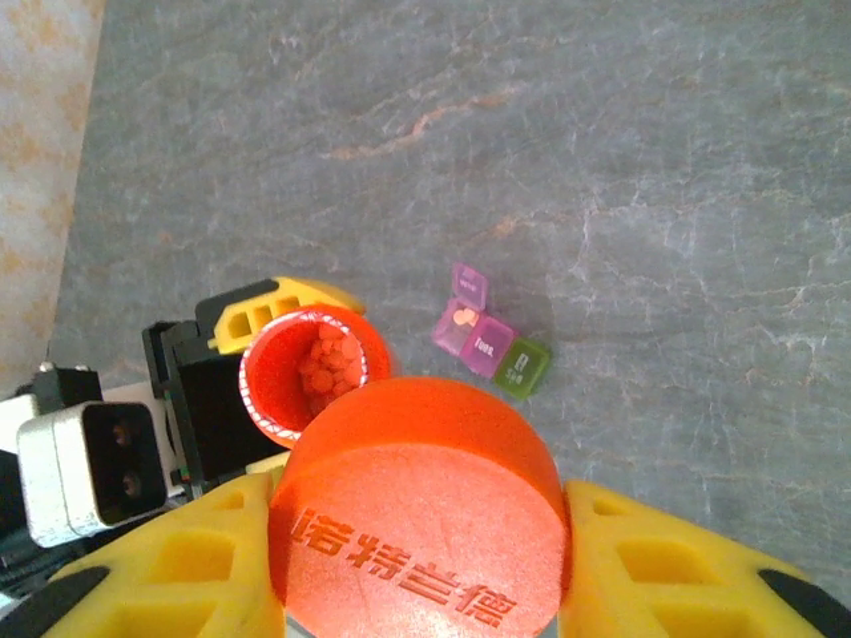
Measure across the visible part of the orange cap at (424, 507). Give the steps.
Actual size ≈ 4.3 cm
Endpoints: (270, 507), (564, 507)
Size in pixels = 564 - 270 = 294 px
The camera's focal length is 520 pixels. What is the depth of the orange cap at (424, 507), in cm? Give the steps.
Distance from the camera = focal length · actual size / size in pixels = 520 · 4.3 / 294 = 7.6 cm
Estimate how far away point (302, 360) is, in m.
0.194
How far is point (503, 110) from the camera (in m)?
0.396
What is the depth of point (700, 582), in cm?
6.3
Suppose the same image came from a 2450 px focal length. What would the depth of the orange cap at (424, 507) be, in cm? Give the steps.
Distance from the camera = focal length · actual size / size in pixels = 2450 · 4.3 / 294 = 35.8 cm
